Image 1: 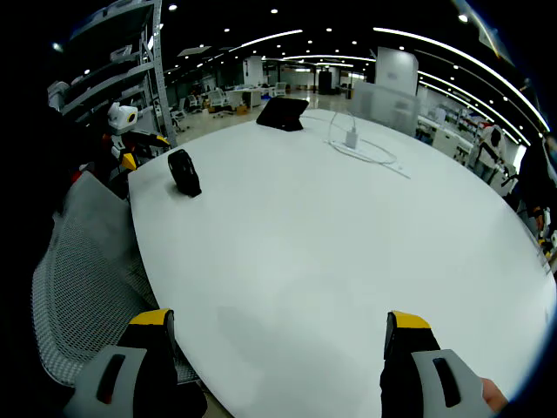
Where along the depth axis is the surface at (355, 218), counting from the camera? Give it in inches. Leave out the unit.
11.0
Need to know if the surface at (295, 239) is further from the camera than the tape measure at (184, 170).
no
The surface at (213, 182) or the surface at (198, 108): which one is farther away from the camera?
surface at (198, 108)
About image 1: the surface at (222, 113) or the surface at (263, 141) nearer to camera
surface at (263, 141)
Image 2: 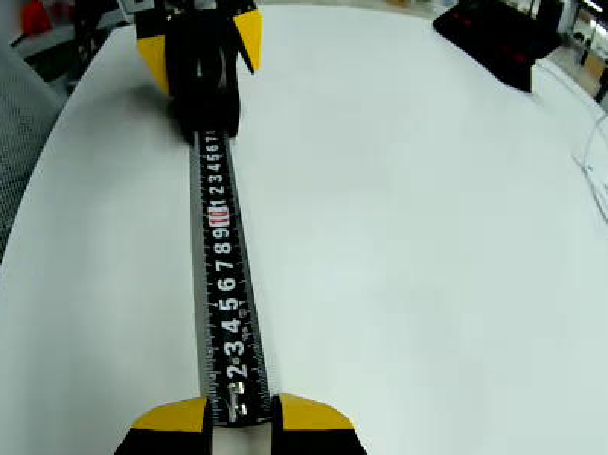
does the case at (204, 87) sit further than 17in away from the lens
no
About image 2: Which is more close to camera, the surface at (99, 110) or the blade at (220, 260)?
blade at (220, 260)
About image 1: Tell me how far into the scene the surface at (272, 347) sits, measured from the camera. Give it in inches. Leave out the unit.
6.2
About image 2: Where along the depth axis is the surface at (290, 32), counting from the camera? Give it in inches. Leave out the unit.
13.9
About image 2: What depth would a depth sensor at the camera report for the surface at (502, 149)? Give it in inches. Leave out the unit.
9.7
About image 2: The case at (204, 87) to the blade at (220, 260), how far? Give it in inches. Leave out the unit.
5.0
